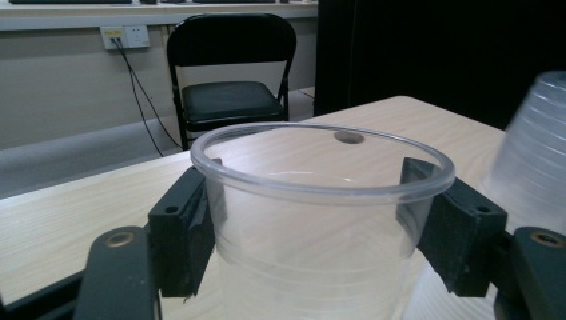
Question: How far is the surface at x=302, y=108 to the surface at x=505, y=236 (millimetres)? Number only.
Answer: 1867

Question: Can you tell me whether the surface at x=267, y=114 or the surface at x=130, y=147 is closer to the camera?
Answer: surface at x=267, y=114

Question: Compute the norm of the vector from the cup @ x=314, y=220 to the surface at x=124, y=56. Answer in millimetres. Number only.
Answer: 1323

